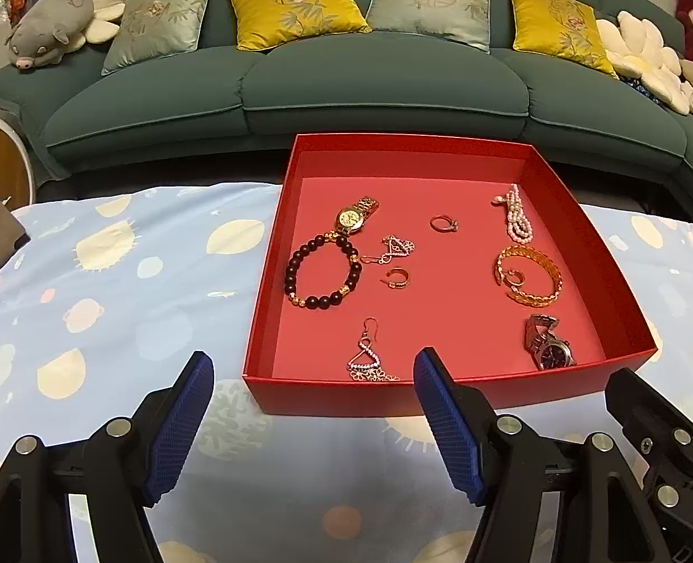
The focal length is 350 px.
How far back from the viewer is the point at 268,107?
721 mm

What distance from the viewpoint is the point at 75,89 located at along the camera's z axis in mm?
794

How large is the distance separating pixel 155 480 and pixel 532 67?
1106 millimetres

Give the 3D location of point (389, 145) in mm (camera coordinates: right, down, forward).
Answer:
(42, -127, 309)

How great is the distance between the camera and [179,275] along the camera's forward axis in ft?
0.83

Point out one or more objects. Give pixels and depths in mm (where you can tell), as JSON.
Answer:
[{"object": "dangling earring", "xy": [370, 359], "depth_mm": 207}, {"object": "red tray", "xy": [389, 399], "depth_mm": 161}, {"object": "ring", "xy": [442, 223]}, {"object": "spotted blue bench cloth", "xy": [88, 319], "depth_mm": 222}, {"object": "dark bead bracelet", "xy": [324, 273]}, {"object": "pearl strand", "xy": [515, 219]}]

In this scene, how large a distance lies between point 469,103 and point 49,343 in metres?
0.86

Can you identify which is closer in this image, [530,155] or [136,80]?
[530,155]

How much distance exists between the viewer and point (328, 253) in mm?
267

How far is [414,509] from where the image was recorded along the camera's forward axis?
149 millimetres

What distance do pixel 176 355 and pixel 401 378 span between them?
0.14 metres

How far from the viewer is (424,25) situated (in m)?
0.87

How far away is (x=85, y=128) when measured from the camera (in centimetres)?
71.5

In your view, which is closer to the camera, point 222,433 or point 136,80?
point 222,433

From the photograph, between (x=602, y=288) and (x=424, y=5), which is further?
(x=424, y=5)

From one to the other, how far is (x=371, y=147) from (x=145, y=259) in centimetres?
22.8

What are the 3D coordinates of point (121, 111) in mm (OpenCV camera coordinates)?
(-589, -453, 706)

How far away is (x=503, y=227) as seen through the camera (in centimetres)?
28.9
